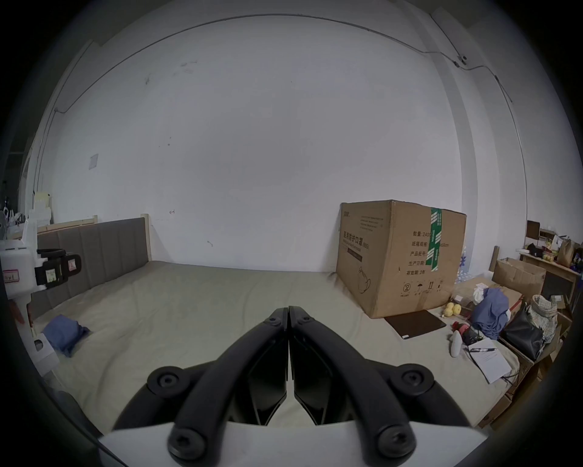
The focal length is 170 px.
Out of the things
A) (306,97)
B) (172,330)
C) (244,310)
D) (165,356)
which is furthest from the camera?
(306,97)

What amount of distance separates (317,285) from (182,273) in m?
0.840

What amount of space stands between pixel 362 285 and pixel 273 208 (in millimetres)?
724

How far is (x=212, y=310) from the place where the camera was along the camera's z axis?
2.037ft

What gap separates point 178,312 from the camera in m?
0.559

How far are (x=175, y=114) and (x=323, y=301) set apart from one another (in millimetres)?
1692

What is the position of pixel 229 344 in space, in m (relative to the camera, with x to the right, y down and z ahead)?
(-0.196, 0.345, 0.450)

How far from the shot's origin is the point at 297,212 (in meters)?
1.144

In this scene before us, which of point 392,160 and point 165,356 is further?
point 392,160

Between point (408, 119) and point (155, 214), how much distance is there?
2.233 metres

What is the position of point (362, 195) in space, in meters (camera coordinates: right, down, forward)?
(0.504, -0.273, 1.140)

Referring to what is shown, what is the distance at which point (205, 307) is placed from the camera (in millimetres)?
639

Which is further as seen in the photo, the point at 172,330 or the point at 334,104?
the point at 334,104

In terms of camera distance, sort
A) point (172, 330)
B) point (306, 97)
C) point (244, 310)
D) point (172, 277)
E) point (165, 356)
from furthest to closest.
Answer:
point (306, 97) → point (172, 277) → point (244, 310) → point (172, 330) → point (165, 356)

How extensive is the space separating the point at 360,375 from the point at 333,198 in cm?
116.5

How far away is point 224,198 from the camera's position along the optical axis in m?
1.105

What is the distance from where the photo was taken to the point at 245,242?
115.4cm

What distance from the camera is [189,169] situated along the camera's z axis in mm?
1055

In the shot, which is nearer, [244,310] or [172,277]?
[244,310]

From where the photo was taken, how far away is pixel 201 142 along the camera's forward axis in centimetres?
103.0

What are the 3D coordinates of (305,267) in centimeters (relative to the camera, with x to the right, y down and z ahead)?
(10.2, 23.5, 120.1)

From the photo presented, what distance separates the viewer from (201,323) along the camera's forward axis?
0.527m

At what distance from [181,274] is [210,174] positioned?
2.284ft
